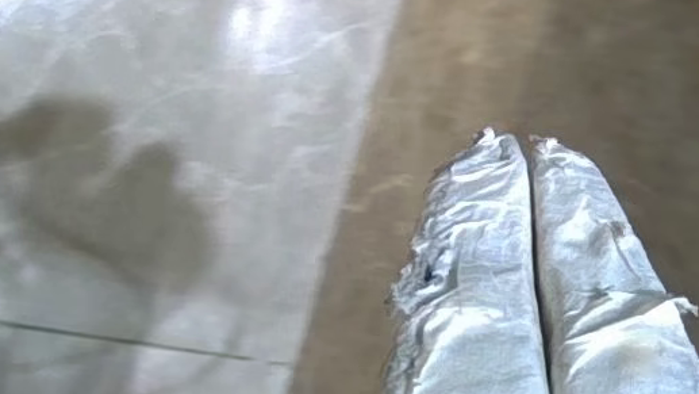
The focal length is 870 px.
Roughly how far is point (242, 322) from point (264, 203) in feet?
0.353

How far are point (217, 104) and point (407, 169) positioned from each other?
0.158 m

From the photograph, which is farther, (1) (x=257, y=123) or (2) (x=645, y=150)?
(1) (x=257, y=123)

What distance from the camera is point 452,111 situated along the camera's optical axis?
62.0cm

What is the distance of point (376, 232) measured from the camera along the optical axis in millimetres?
712

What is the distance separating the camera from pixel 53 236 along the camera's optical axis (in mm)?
683

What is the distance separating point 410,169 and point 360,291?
4.69 inches

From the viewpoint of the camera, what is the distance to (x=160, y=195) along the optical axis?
0.704m

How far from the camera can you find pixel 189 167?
707mm

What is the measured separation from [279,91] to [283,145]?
0.045 meters

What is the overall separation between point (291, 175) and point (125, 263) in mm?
148

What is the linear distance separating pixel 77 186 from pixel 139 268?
8.3 cm

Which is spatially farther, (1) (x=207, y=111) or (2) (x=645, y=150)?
(1) (x=207, y=111)

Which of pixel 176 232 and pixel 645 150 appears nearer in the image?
pixel 645 150

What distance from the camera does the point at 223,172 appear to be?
0.719 meters

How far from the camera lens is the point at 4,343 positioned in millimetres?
689

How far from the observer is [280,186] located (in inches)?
29.15

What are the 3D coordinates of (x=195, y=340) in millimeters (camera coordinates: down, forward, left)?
(120, 752, 125)

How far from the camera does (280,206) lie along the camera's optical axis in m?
0.745

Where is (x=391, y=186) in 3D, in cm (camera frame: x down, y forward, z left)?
(-0.9, 69.0, -3.6)

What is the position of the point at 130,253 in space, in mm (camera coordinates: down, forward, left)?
(44, 709, 167)
